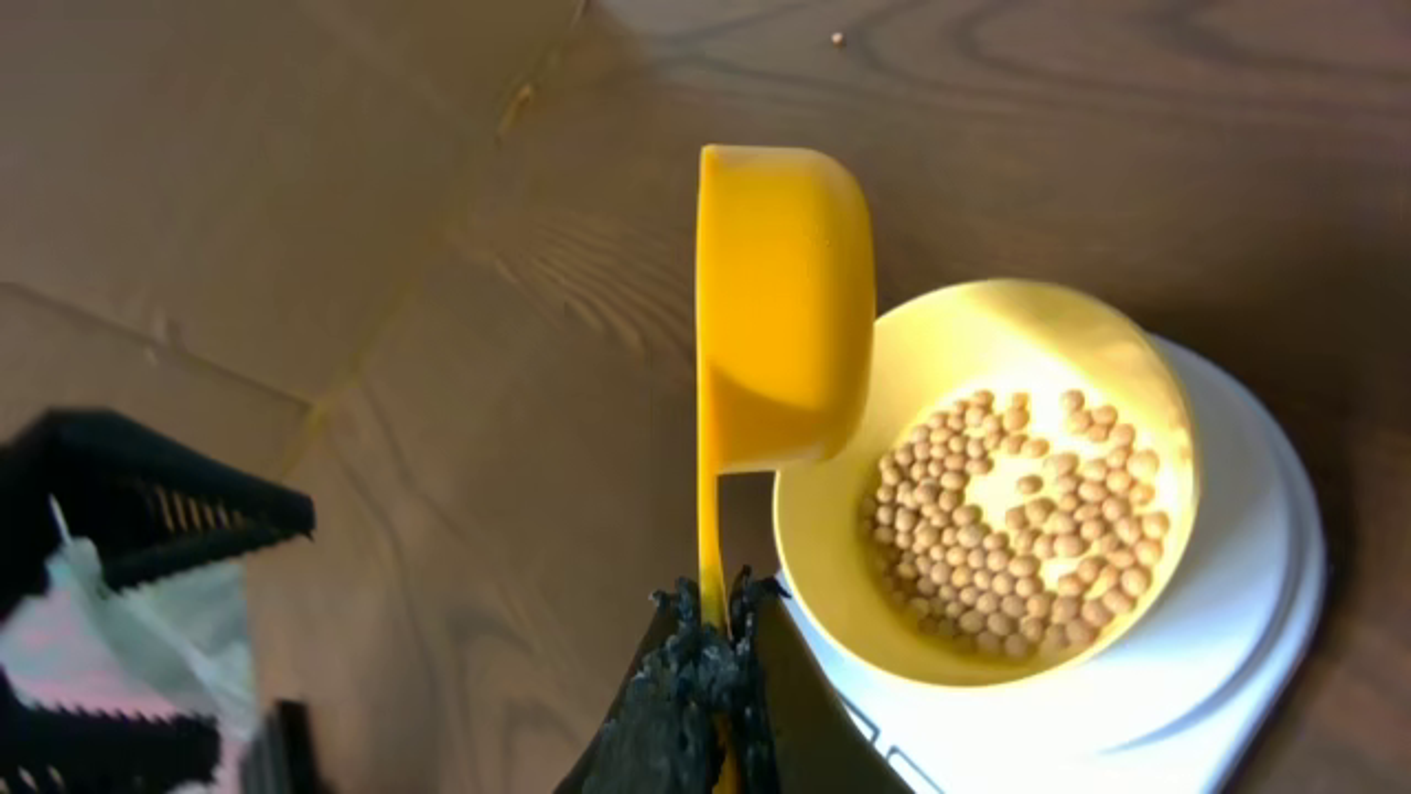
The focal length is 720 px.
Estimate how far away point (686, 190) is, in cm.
52.0
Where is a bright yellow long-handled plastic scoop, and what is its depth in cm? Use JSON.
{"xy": [785, 285], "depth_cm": 11.0}
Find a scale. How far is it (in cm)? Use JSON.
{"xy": [1138, 720], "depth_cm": 18.7}
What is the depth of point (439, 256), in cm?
82.4
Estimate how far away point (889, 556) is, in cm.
24.0
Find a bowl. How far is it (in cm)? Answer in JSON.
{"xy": [1006, 334], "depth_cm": 22.5}
